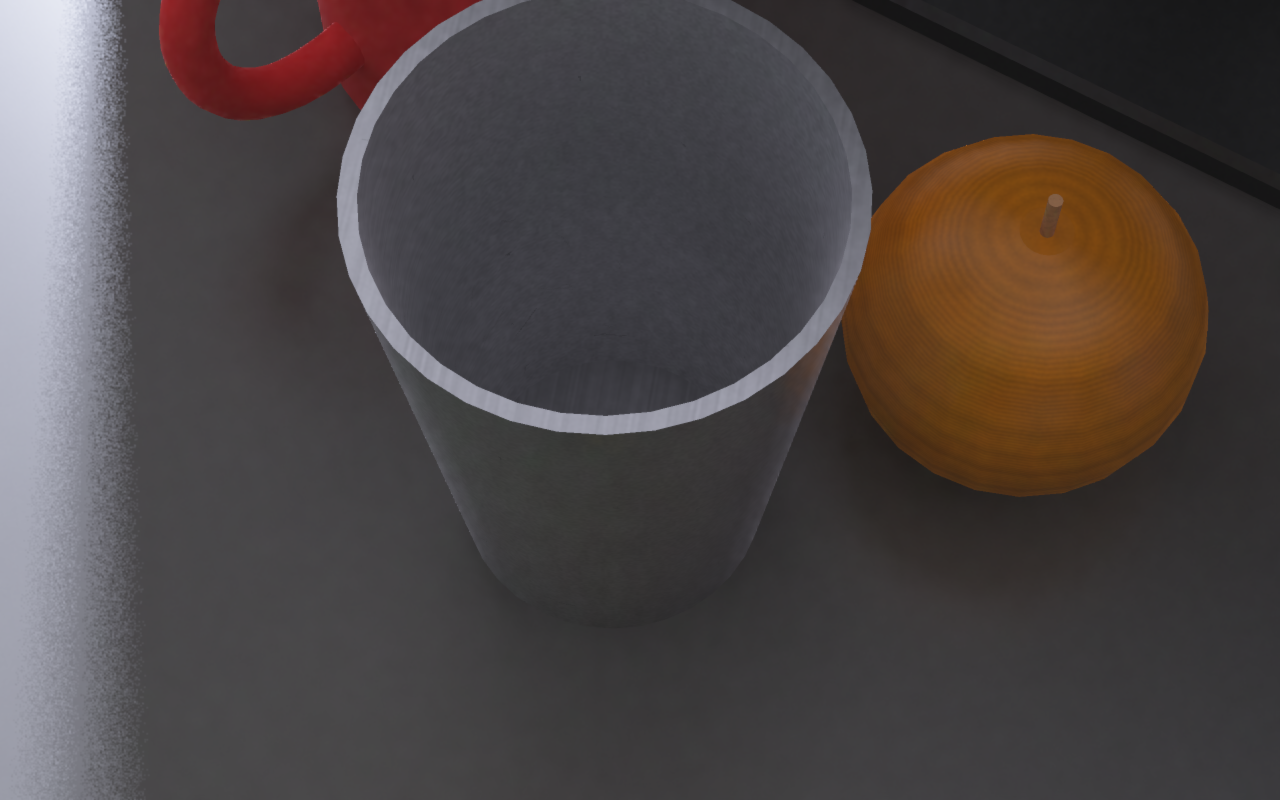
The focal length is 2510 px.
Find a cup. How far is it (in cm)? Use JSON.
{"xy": [606, 281], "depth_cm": 45.5}
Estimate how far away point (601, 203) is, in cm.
43.6
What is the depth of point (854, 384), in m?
0.479
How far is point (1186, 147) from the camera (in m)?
0.494
